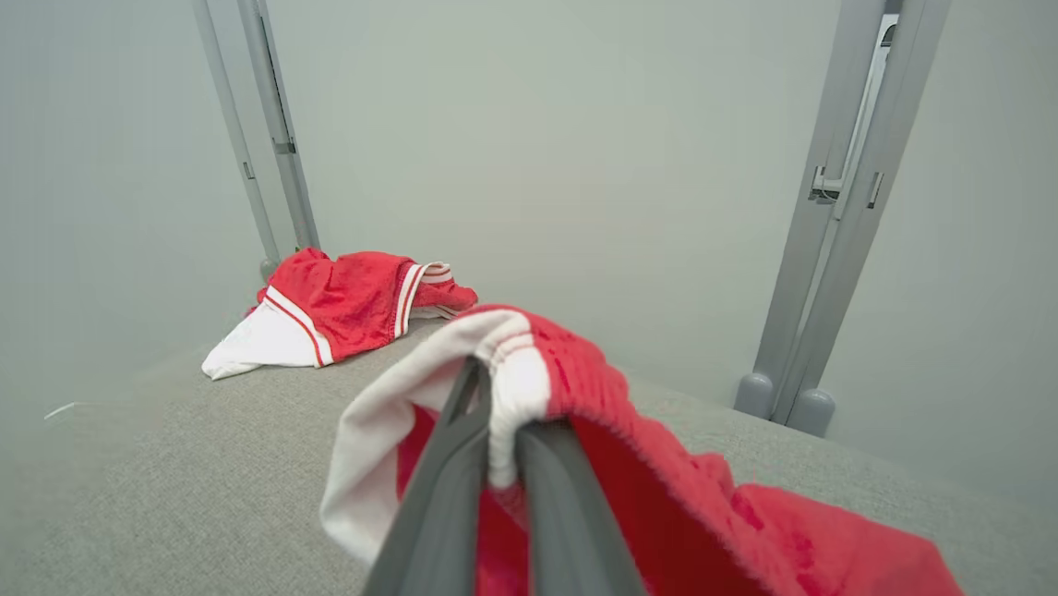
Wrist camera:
| the garment at [337, 307] depth (from camera) | 45 cm |
| length (the garment at [337, 307]) | 25 cm |
